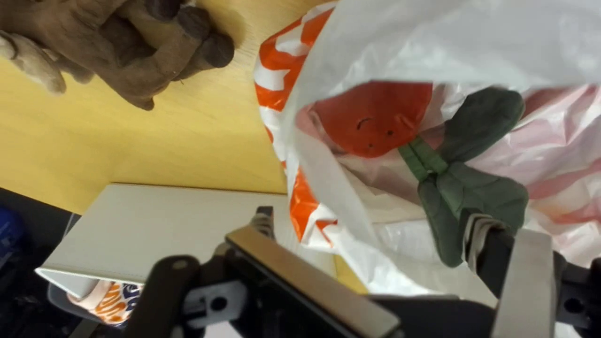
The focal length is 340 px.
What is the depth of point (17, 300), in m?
3.699
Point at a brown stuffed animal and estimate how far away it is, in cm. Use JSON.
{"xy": [92, 40], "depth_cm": 29.3}
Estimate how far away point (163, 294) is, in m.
0.088
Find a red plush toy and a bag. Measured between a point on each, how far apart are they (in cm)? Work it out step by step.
Red plush toy: pixel (370, 116), depth ≈ 22.1 cm
Bag: pixel (359, 42), depth ≈ 17.4 cm
Difference in the image plane ≈ 3.3 cm
Depth difference = 22.1 - 17.4 = 4.7 cm
Total distance = sqrt(difference in the image plane^2 + depth difference^2) = sqrt(3.3^2 + 4.7^2) = 5.7 cm
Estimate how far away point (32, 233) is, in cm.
370.8
